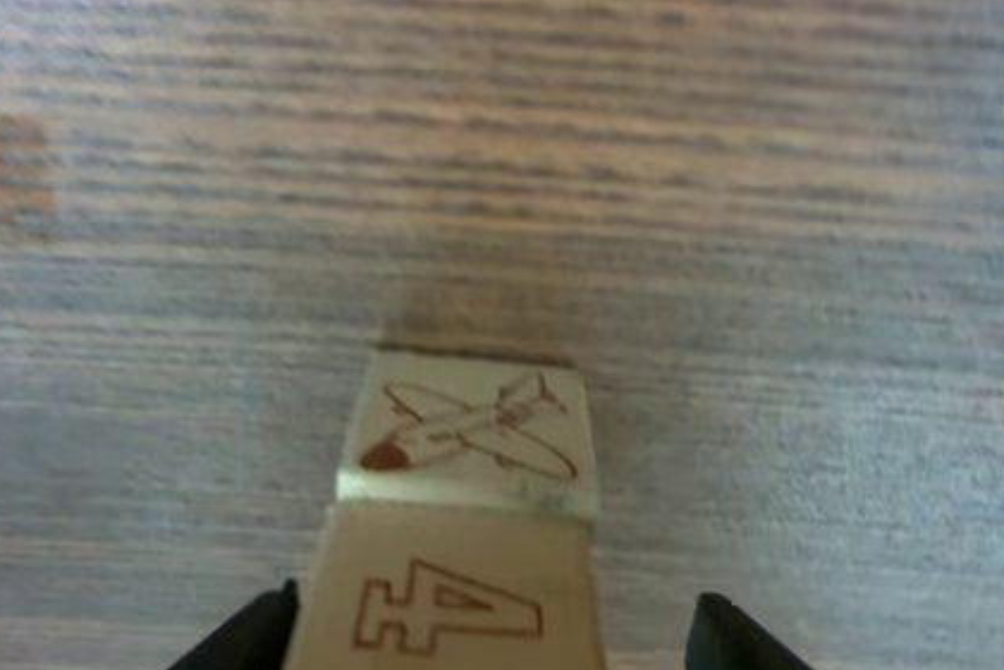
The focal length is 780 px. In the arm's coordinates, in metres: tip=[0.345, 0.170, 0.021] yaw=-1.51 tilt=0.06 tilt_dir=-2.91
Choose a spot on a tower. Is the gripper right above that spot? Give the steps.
Tower: at (452, 587)
Where the gripper would land: (492, 468)
Error right in the picture ≈ -0.004 m
Error up in the picture ≈ 0.017 m, after correcting for the viewing angle (in raw pixels, the point is below the landing spot)
Picture right, in the arm's axes = (cos(yaw), sin(yaw)) = (cos(-1.51), sin(-1.51)) = (0.061, -0.998)
Picture up, in the arm's axes = (-sin(yaw), cos(yaw)) = (0.998, 0.061)
Move = error right × picture right + error up × picture up = -0.004 × (0.061, -0.998) + 0.017 × (0.998, 0.061) = (0.017, 0.005) m
Target = tip + move = (0.345, 0.170) + (0.017, 0.005) = (0.362, 0.175) m
Distance to move = √(0.017² + 0.005²) = 0.018 m
Lined up (within 0.02 m)? 0.018 < 0.02, so yes
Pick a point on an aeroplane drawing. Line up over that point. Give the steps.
Aeroplane drawing: at (464, 434)
Where the gripper would land: (492, 468)
Error right in the picture ≈ -0.004 m
Error up in the picture ≈ 0.020 m
Picture right, in the arm's axes = (cos(yaw), sin(yaw)) = (cos(-1.51), sin(-1.51)) = (0.061, -0.998)
Picture up, in the arm's axes = (-sin(yaw), cos(yaw)) = (0.998, 0.061)
Move = error right × picture right + error up × picture up = -0.004 × (0.061, -0.998) + 0.020 × (0.998, 0.061) = (0.020, 0.005) m
Target = tip + move = (0.345, 0.170) + (0.020, 0.005) = (0.365, 0.175) m
Distance to move = √(0.020² + 0.005²) = 0.021 m
Already lined up (within 0.02 m)? 0.021 ≥ 0.02, so no
